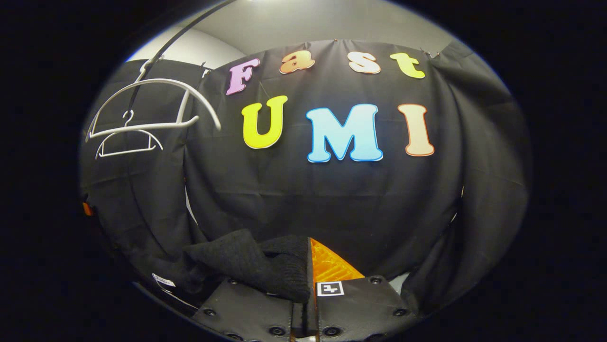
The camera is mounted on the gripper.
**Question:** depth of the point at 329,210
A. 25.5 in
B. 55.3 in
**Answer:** A. 25.5 in

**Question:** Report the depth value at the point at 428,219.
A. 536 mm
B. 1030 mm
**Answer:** A. 536 mm

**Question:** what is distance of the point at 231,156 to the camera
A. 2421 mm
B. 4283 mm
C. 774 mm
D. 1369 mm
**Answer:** C. 774 mm

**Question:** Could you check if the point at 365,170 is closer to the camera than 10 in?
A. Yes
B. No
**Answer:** B. No

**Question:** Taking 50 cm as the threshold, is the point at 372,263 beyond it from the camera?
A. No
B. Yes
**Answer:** B. Yes

